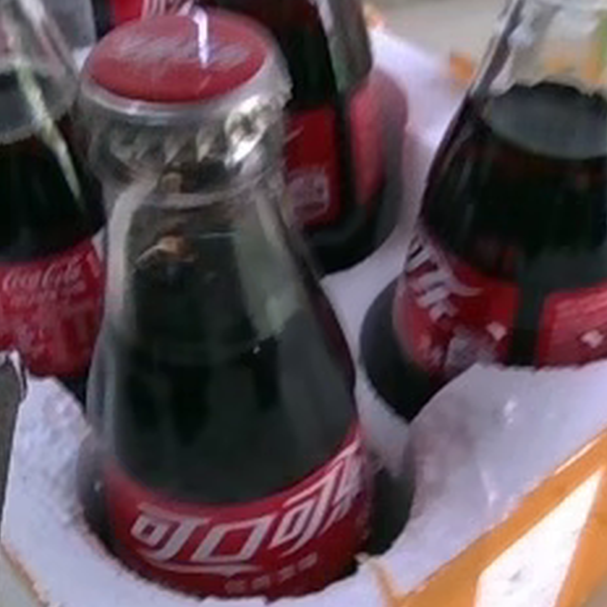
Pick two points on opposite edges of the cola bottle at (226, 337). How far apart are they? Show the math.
Real span ~ 9.6 cm
Edges: (215, 13), (236, 594)
Span in the image = sqrt((236 - 215)**2 + (594 - 13)**2) = 581 px
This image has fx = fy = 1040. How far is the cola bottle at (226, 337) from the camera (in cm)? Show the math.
Distance from the camera = focal length * real span / span in the image = 1040 * 9.6 / 581 = 17.2 cm
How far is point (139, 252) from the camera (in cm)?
15.5
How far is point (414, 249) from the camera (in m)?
0.22
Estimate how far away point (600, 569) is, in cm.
25.8
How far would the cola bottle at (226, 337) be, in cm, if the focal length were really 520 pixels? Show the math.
Distance from the camera = focal length * real span / span in the image = 520 * 9.6 / 581 = 8.6 cm
